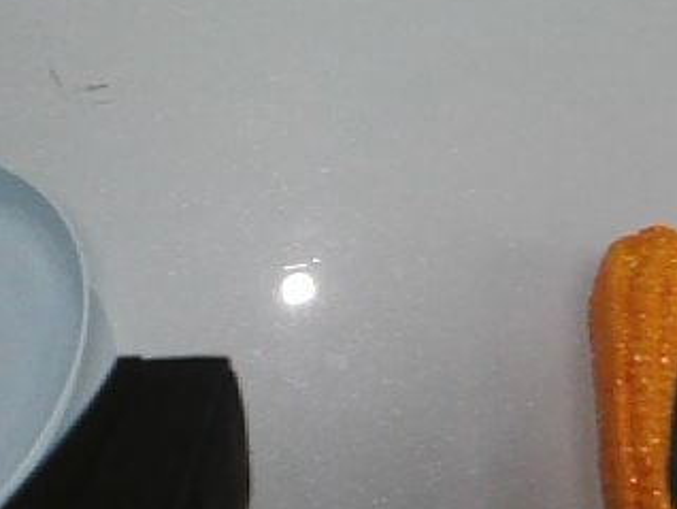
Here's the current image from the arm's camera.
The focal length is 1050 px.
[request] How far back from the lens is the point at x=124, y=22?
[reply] About 49.8 cm
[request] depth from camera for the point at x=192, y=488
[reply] About 9.5 cm
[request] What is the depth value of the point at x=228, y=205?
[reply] About 43.3 cm
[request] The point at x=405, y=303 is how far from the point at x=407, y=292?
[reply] About 0.4 cm
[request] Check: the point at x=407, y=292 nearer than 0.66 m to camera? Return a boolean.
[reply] True
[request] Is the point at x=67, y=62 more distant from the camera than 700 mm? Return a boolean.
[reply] False
